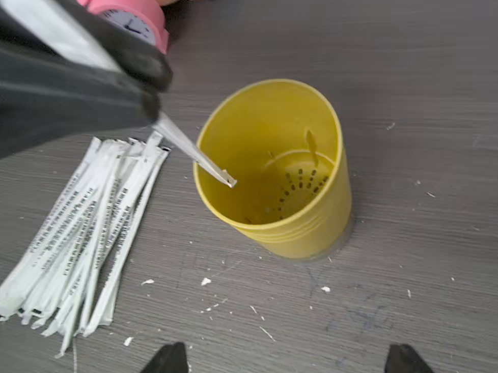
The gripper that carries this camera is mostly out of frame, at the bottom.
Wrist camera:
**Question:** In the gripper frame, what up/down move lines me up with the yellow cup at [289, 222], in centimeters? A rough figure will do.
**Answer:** Shift 5 cm down.

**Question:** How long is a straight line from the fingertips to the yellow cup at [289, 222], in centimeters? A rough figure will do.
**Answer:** It's 13 cm.

